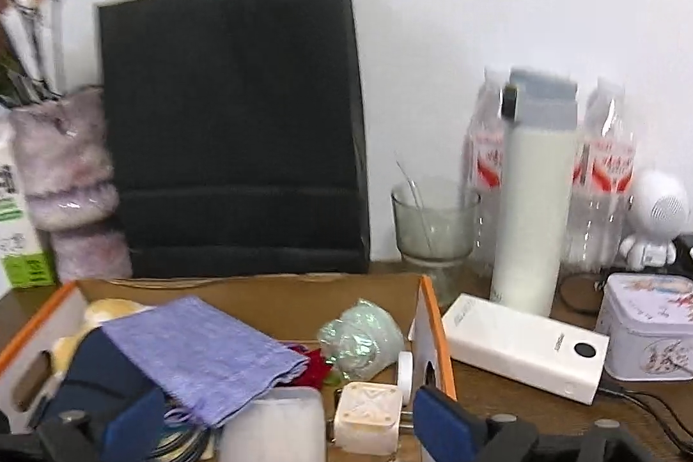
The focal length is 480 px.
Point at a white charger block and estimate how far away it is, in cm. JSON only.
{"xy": [369, 410], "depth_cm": 30.4}
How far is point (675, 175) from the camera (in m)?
0.420
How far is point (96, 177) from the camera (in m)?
0.483
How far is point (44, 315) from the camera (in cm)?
37.9
